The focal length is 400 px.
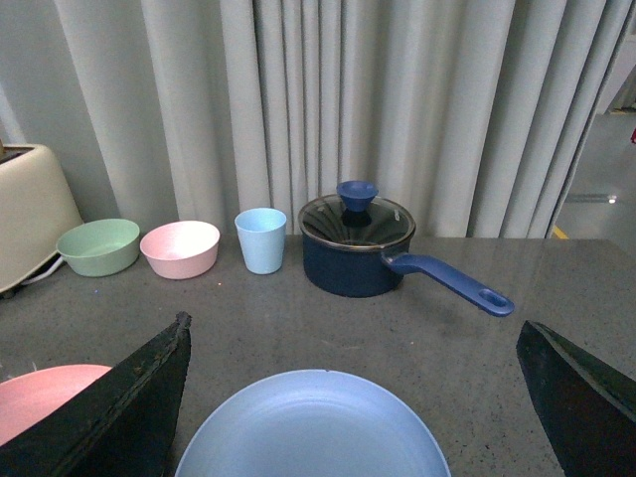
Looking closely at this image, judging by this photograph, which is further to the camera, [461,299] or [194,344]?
[461,299]

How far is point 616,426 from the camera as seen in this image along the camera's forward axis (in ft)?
0.23

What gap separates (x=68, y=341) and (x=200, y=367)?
6.97 inches

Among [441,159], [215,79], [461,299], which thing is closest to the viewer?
[461,299]

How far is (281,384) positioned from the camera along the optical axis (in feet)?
1.30

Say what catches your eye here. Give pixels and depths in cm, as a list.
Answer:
- large round light blue plate (313, 428): 37.3 cm

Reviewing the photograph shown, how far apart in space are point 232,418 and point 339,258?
242 mm

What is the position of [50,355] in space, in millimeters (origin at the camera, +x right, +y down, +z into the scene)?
(-315, 132, 460)

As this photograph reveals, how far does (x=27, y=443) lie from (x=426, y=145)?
0.68 meters

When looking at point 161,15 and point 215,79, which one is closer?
point 161,15

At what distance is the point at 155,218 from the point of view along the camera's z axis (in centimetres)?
72.7

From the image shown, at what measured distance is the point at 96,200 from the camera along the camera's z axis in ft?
2.31

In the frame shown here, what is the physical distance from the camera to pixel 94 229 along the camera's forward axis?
657mm

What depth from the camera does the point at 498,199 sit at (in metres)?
0.68

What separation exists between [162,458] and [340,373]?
13.08 inches

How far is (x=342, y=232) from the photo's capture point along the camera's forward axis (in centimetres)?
55.3

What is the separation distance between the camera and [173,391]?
8.9 cm

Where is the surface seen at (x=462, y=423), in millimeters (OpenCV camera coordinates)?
(142, 178, 388)
